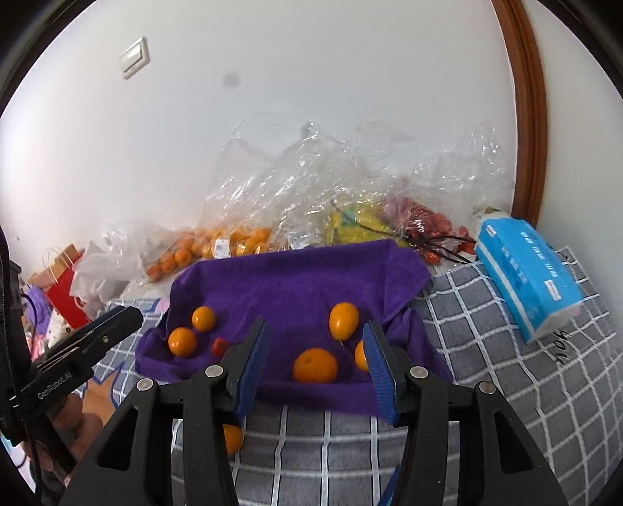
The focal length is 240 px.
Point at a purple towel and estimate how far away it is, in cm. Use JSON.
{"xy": [296, 284], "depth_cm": 34.2}
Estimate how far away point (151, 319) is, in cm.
34.8
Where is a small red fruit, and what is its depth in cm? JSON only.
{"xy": [220, 344], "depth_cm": 25.5}
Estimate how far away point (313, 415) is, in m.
0.195
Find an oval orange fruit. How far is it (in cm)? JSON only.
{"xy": [343, 320], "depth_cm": 24.5}
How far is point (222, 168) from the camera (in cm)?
36.9
